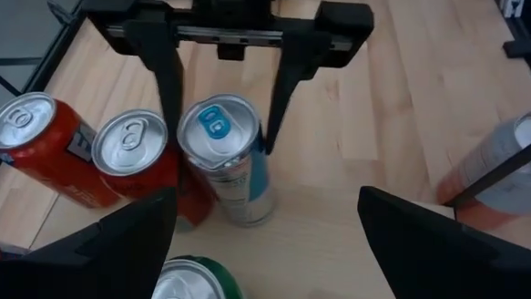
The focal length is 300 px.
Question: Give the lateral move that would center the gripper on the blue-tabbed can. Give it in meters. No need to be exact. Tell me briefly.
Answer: It comes to 0.02 meters to the left.

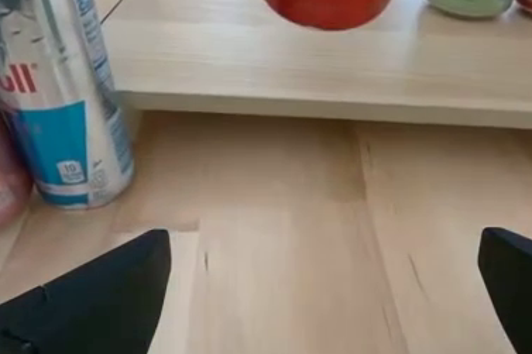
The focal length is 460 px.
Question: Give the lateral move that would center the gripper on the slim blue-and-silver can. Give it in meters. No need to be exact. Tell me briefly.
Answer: It comes to 0.11 meters to the left.

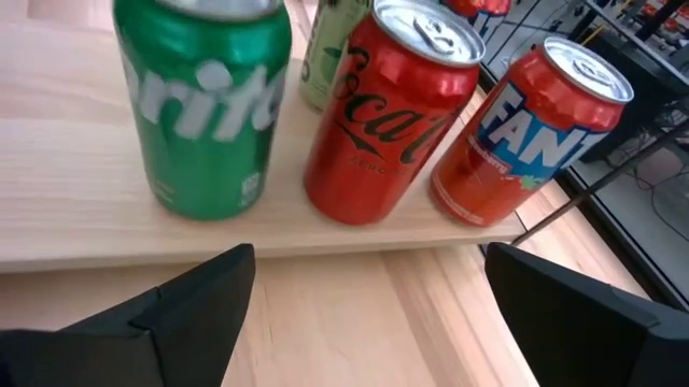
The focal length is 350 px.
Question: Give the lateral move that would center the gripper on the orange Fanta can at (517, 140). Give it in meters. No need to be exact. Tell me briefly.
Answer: It comes to 0.09 meters to the right.

